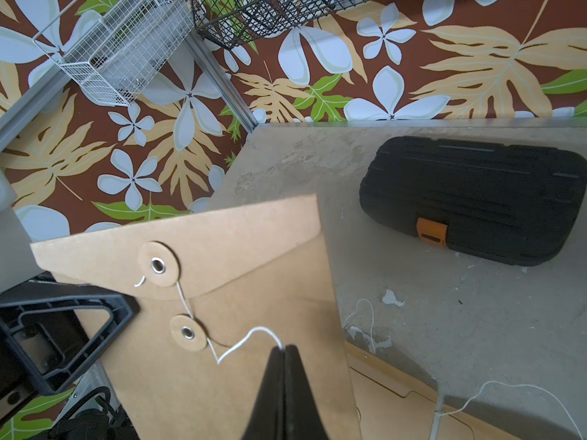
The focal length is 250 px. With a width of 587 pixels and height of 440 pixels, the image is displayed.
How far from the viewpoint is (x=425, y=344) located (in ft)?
1.12

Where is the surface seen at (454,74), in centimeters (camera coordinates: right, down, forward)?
(28.0, -23.7, 44.5)

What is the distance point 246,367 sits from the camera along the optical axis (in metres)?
0.13

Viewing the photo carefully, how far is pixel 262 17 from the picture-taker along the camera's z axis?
19.84 inches

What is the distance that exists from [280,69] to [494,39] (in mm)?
426

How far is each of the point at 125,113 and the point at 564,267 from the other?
84.5cm

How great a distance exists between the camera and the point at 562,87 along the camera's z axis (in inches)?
15.32

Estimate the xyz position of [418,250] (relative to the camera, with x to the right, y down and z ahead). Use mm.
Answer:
(197, 46, 403)

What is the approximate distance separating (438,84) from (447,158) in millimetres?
181

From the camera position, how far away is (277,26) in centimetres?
51.4

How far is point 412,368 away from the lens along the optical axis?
1.093 ft

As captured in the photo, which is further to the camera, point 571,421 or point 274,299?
point 571,421

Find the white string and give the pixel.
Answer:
[236, 345]

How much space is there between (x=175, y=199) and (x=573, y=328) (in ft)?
2.68

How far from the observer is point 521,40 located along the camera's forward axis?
366 mm

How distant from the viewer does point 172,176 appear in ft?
2.32

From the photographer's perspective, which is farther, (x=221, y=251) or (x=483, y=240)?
(x=483, y=240)

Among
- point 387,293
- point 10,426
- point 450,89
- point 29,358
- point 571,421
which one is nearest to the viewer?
point 29,358

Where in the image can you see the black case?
(473, 198)
